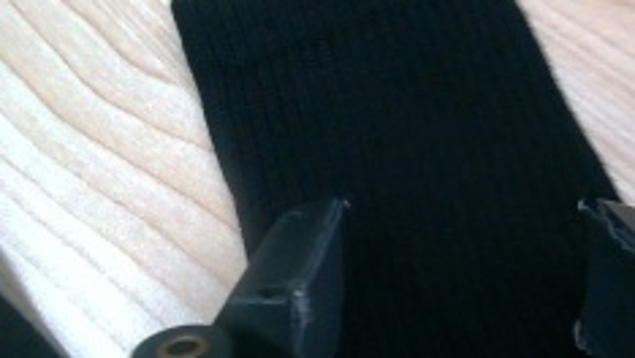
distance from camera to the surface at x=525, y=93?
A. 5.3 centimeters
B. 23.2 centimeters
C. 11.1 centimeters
C. 11.1 centimeters
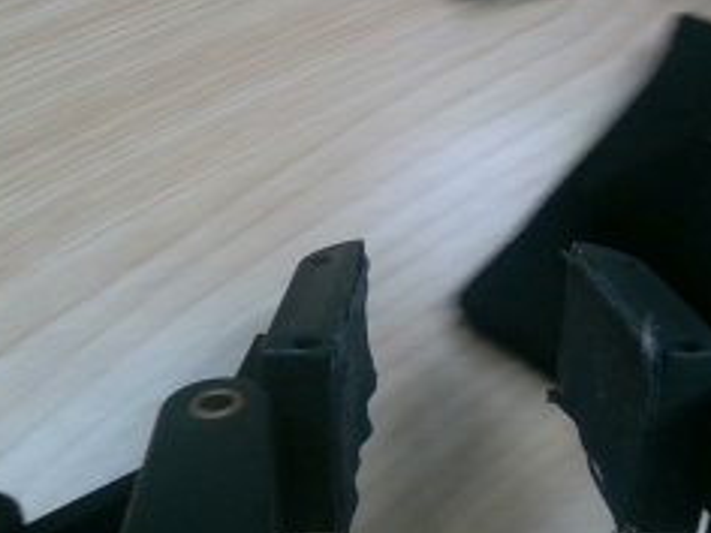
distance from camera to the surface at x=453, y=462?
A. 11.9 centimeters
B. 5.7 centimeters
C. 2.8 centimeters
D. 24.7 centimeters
A. 11.9 centimeters
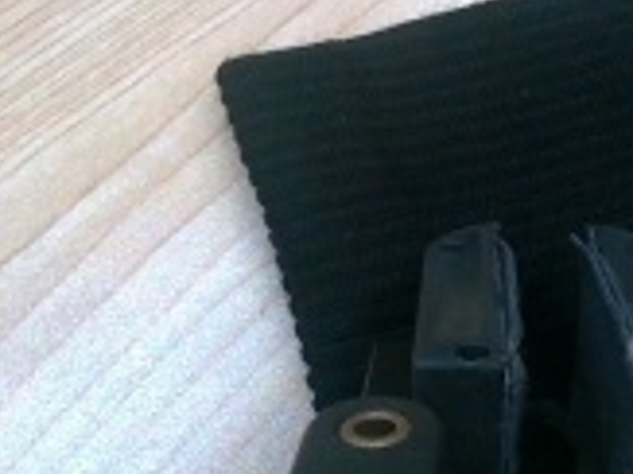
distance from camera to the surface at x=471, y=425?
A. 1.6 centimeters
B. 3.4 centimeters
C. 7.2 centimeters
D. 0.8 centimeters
C. 7.2 centimeters
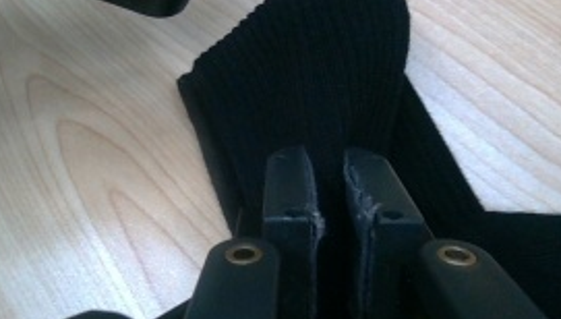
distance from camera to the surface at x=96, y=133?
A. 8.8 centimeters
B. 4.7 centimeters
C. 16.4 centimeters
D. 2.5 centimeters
C. 16.4 centimeters
